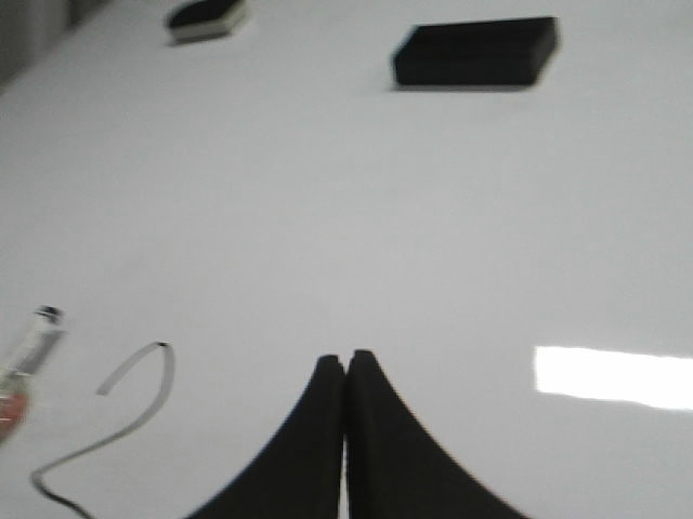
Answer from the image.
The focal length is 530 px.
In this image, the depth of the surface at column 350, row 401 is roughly 9.2 cm.
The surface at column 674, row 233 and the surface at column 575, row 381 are 10.1 cm apart.
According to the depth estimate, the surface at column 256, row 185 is 44.8 cm from the camera.
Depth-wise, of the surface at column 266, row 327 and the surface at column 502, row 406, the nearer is the surface at column 502, row 406.
